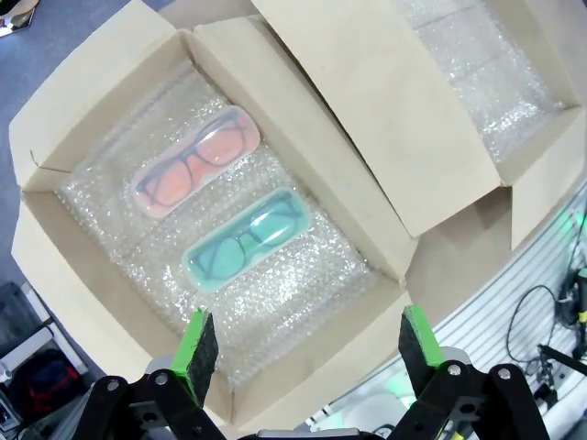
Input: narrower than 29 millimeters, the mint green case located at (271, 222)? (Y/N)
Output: N
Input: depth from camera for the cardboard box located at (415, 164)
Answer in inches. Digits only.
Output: 13.0
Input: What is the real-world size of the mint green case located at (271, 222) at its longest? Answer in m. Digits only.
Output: 0.164
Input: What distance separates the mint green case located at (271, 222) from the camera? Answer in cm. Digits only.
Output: 38.3
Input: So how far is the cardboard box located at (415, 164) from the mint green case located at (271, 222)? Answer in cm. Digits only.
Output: 17.2
